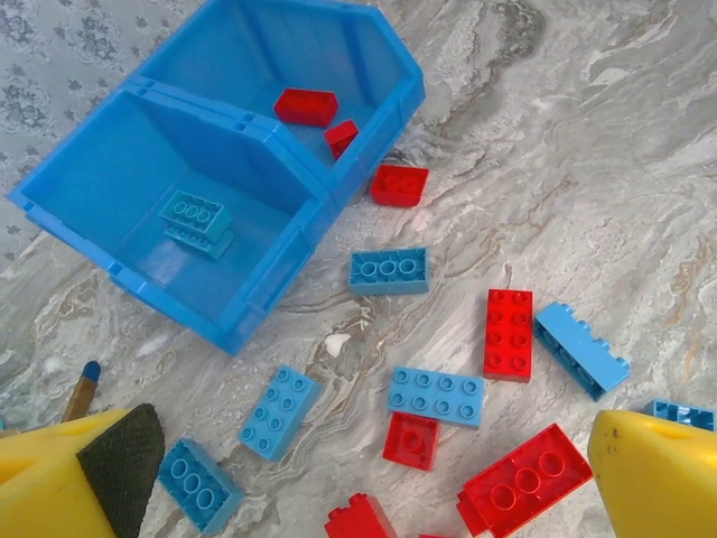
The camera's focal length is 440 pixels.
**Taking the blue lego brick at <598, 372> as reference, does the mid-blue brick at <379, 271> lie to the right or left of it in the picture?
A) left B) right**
A)

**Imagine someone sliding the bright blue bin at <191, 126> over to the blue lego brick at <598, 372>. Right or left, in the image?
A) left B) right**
B)

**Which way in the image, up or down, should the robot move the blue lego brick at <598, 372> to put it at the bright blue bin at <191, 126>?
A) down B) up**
B)

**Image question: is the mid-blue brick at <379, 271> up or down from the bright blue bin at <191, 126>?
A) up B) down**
B)

